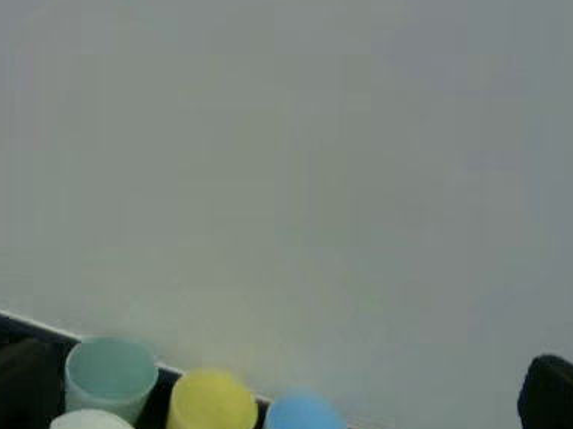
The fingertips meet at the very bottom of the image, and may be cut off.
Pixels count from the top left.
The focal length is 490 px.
Tell me whether the jaws would still fall short of the yellow cup at pixel <211, 416> once pushed 10 cm along their axis. (Y/N)
Answer: Y.
how much do i slide the jaws over and up or down so they're lined up on the yellow cup at pixel <211, 416>
Answer: Left by 5.9 cm; down by 25.3 cm.
